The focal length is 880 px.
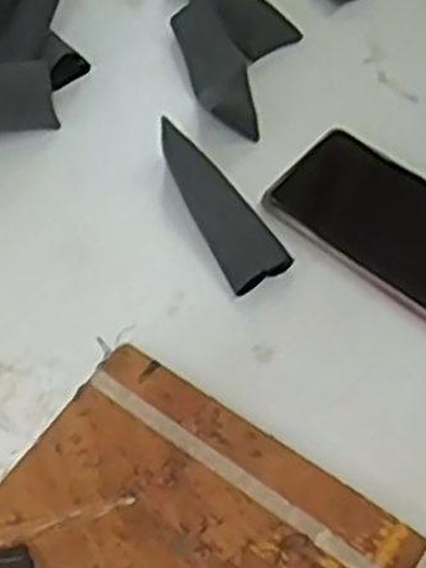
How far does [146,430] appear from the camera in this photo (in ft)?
1.416

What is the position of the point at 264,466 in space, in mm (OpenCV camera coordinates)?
(24, 88, 425)

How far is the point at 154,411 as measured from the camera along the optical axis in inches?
17.16

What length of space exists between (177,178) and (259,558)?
0.221 metres

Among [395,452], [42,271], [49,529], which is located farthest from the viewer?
[42,271]

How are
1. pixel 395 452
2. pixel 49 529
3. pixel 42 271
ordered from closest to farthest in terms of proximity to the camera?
pixel 49 529 < pixel 395 452 < pixel 42 271

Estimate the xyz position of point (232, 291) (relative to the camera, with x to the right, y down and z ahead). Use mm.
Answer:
(10, 4, 488)

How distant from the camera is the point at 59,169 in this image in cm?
53.3

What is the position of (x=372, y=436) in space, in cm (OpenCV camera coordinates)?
(7.9, 7.6, 44.7)

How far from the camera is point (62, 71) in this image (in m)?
0.570

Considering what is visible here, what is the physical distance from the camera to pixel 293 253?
1.640ft

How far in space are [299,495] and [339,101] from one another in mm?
262

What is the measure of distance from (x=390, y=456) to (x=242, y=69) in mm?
255

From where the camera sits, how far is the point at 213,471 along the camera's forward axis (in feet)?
1.385

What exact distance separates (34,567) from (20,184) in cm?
23.7

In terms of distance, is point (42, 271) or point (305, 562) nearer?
point (305, 562)

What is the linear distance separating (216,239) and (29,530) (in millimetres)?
190

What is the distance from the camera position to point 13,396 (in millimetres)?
450

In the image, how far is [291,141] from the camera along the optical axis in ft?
1.795

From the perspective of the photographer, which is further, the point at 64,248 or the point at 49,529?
the point at 64,248

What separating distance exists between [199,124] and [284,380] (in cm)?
18.1

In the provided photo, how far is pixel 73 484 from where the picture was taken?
0.414 meters

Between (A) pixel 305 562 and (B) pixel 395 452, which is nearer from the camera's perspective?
(A) pixel 305 562
